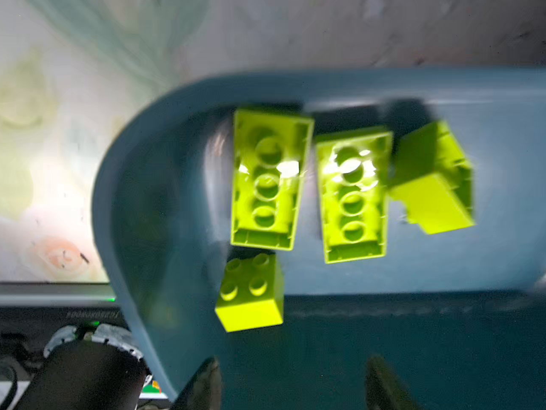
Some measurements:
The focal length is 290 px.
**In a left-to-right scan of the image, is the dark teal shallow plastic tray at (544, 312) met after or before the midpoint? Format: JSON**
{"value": "after"}

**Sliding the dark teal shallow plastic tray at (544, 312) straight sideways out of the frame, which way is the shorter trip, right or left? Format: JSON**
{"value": "right"}

